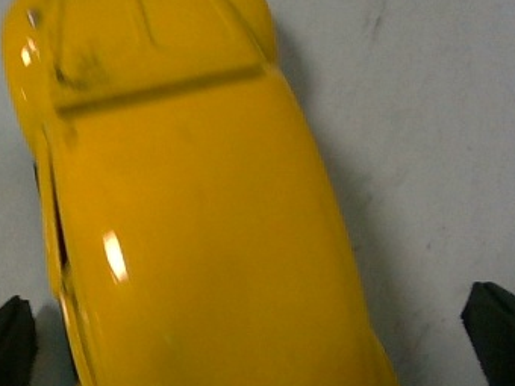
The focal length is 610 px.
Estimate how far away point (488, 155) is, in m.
0.125
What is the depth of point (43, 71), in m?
0.095
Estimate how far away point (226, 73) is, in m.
0.092
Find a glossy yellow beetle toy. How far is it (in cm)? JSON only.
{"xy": [197, 258], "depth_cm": 8.0}
